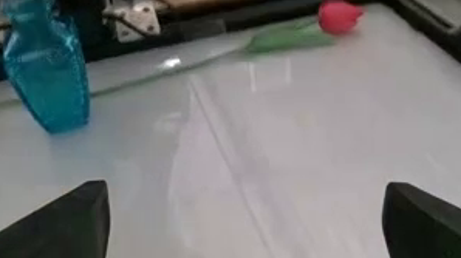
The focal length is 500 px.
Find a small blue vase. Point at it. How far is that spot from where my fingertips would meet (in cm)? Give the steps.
Where the fingertips would meet: at (251, 208), depth ~ 10.9 cm
Small blue vase: at (42, 53), depth ~ 43.6 cm
Ahead = object depth - fingertip depth = 43.6 - 10.9 = 32.7 cm
Right of the fingertips ~ -14.9 cm
Down from the fingertips ~ -7.9 cm
Straight-line distance = sqrt(ahead**2 + right**2 + down**2) = sqrt(32.7**2 + (-14.9)**2 + (-7.9)**2) = 36.8 cm
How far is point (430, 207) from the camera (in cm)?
9.2
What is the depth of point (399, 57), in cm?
52.1
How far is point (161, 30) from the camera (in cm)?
60.8
